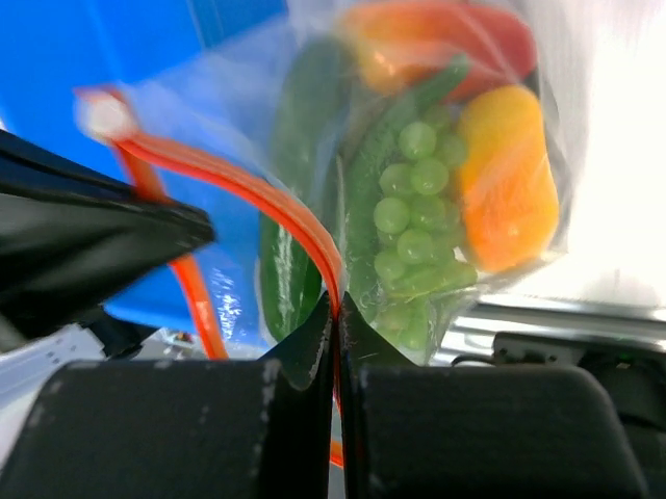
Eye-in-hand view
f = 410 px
i need the depth for the spot at (x=464, y=215)
(Unit: inches) Number only. Answer: 10.0
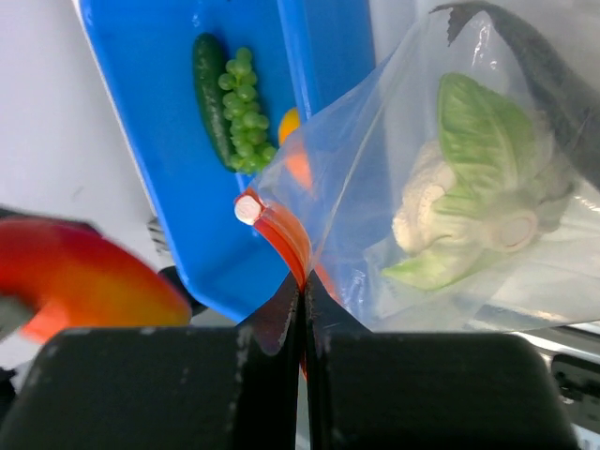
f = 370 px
i need the depth for the spot at (x=352, y=394)
(Unit: inches) Number only. Answer: 1.2
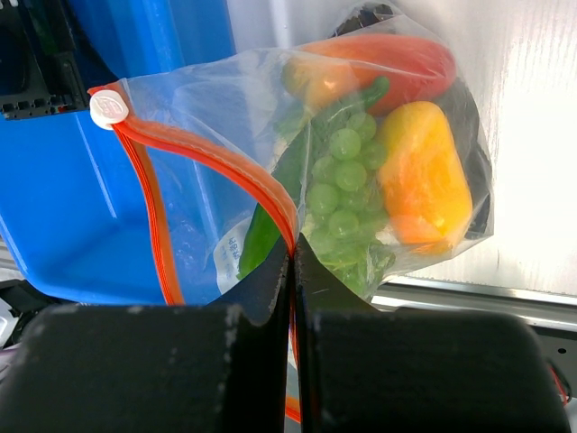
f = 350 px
i need the depth for the spot at (x=547, y=166)
(Unit: inches) Number only. Answer: 11.3
